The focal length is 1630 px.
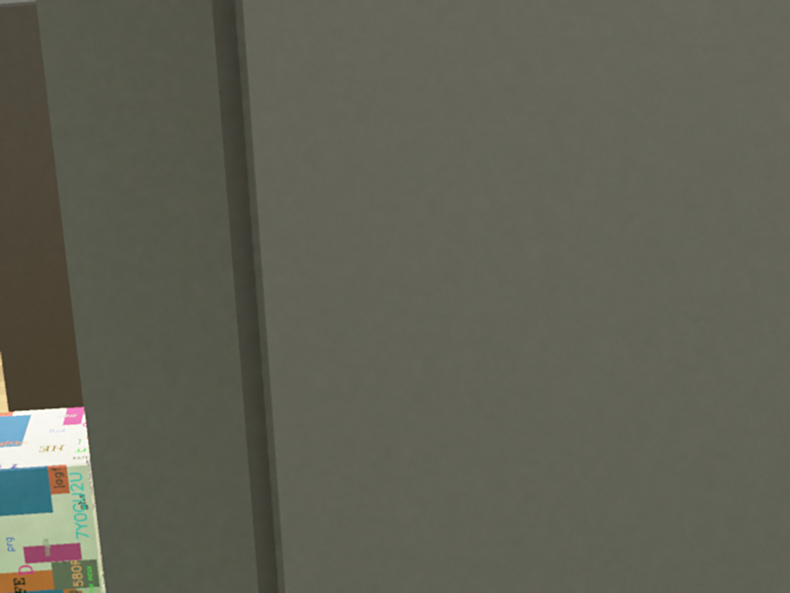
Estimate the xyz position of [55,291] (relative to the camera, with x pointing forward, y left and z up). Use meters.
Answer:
(2.547, 0.529, 0.008)

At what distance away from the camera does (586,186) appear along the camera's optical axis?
269mm

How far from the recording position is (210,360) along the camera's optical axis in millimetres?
288

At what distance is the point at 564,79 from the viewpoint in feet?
0.858

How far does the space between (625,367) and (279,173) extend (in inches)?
2.88

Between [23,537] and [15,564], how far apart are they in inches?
0.60

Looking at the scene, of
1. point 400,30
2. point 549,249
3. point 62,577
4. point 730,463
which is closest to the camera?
point 400,30

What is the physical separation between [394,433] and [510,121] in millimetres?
55

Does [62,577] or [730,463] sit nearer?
[730,463]

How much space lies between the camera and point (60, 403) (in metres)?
2.611

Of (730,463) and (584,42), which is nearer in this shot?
(584,42)

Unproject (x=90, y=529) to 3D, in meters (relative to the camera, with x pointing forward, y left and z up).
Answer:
(0.762, 0.142, -0.109)

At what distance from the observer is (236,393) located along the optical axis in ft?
0.890

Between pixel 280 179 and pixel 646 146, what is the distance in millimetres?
63

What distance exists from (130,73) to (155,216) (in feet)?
0.095

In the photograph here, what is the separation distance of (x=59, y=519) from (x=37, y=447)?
36mm

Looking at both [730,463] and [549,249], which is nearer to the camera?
[549,249]

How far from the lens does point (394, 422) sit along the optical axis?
0.271 metres

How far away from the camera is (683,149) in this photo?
27.3 cm

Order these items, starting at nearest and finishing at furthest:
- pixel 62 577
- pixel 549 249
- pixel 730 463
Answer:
pixel 549 249 → pixel 730 463 → pixel 62 577

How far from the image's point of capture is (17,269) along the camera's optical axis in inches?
99.28

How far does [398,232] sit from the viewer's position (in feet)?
0.854

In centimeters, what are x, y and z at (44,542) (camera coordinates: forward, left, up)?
(76.3, 16.3, -11.5)
